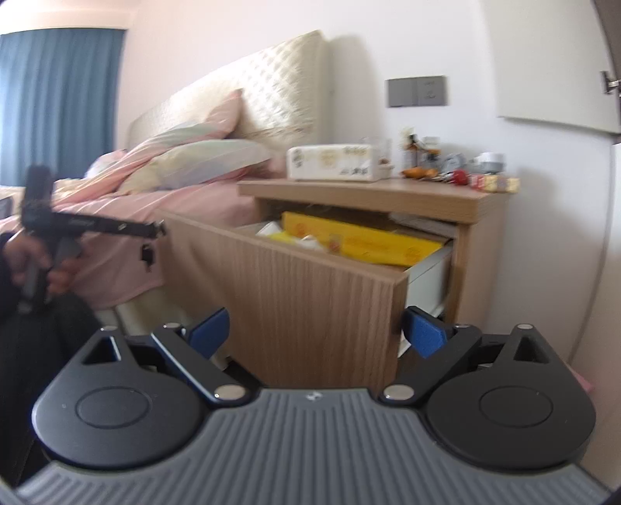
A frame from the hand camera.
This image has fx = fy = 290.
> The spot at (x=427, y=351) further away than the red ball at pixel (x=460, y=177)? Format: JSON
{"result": false}
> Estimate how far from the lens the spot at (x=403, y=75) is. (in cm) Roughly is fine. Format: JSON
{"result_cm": 69}
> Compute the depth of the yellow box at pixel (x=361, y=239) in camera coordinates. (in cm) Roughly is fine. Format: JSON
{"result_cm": 41}
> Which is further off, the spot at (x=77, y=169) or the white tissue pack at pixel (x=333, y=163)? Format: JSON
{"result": "spot at (x=77, y=169)"}
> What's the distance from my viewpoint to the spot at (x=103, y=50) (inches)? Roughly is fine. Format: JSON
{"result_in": 78}
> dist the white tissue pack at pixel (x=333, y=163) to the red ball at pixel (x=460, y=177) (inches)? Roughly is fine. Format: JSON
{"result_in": 9}
